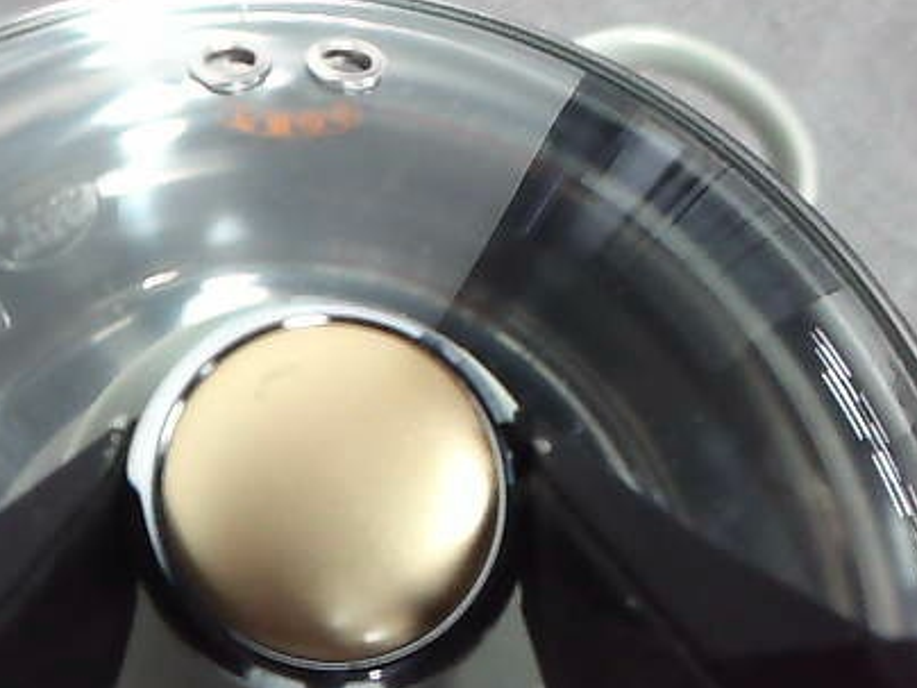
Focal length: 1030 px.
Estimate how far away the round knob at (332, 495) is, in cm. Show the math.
Physical size ≈ 3.6 cm
Edges: (332, 323), (332, 664)
Size in the image = 664 - 323 = 341 px
Depth = focal length * physical size / size in the image = 1030 * 3.6 / 341 = 10.9 cm
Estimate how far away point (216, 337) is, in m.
0.12
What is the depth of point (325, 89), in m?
0.20
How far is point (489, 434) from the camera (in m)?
0.11
